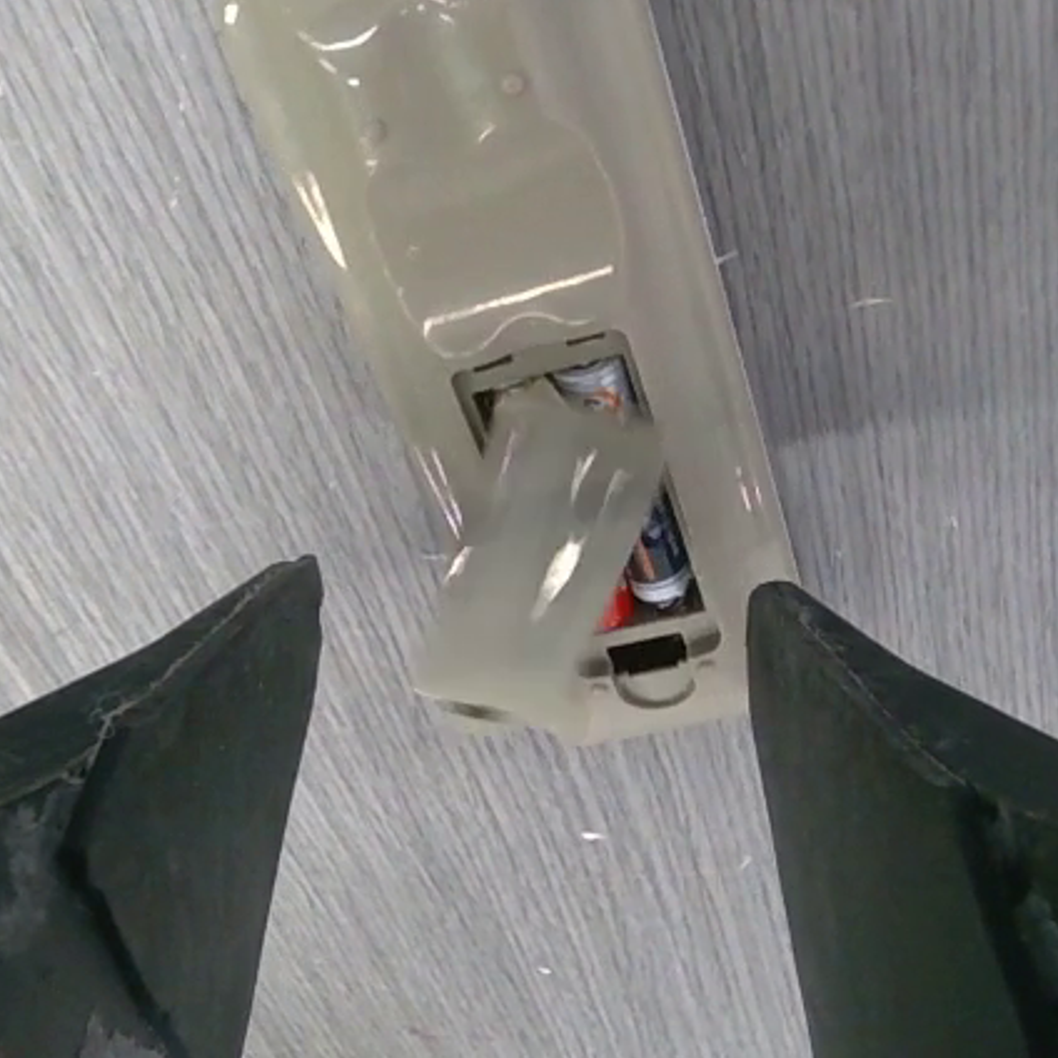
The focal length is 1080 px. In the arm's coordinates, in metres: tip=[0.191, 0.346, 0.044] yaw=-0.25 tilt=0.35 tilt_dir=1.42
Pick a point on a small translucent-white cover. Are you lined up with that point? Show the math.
Small translucent-white cover: pixel (520, 562)
Where the gripper would land: (528, 592)
Gap right in the picture ≈ -0.001 m
Gap up in the picture ≈ 0.004 m
Picture right, in the arm's axes = (cos(yaw), sin(yaw)) = (cos(-0.25), sin(-0.25)) = (0.969, -0.247)
Picture up, in the arm's axes = (-sin(yaw), cos(yaw)) = (0.247, 0.969)
Move = gap right × picture right + gap up × picture up = -0.001 × (0.969, -0.247) + 0.004 × (0.247, 0.969) = (0.000, 0.004) m
Target = tip + move = (0.191, 0.346) + (0.000, 0.004) = (0.191, 0.350) m
Length of the move = √(0.000² + 0.004²) = 0.004 m
Lined up (within 0.02 m)? 0.004 < 0.02, so yes
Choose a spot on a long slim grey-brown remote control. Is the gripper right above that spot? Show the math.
Long slim grey-brown remote control: pixel (485, 140)
Where the gripper would land: (528, 592)
Gap right in the picture ≈ -0.005 m
Gap up in the picture ≈ 0.060 m
Picture right, in the arm's axes = (cos(yaw), sin(yaw)) = (cos(-0.25), sin(-0.25)) = (0.969, -0.247)
Picture up, in the arm's axes = (-sin(yaw), cos(yaw)) = (0.247, 0.969)
Move = gap right × picture right + gap up × picture up = -0.005 × (0.969, -0.247) + 0.060 × (0.247, 0.969) = (0.010, 0.059) m
Target = tip + move = (0.191, 0.346) + (0.010, 0.059) = (0.201, 0.405) m
Length of the move = √(0.010² + 0.059²) = 0.060 m
Lined up (within 0.02 m)? 0.060 ≥ 0.02, so no
